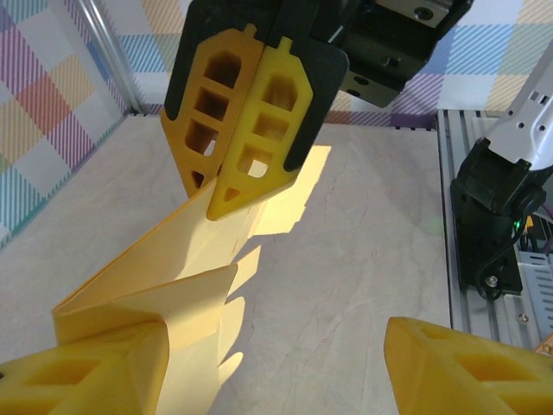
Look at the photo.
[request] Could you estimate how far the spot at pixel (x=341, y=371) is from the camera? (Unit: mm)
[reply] 386 millimeters
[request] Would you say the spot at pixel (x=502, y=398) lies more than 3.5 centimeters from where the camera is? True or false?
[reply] true
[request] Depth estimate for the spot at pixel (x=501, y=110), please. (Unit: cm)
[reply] 66.8 centimeters
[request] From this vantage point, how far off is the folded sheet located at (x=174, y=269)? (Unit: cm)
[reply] 10.9 centimeters
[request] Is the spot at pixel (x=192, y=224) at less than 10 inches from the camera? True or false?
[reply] true
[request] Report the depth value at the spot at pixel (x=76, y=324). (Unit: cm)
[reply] 7.2 centimeters
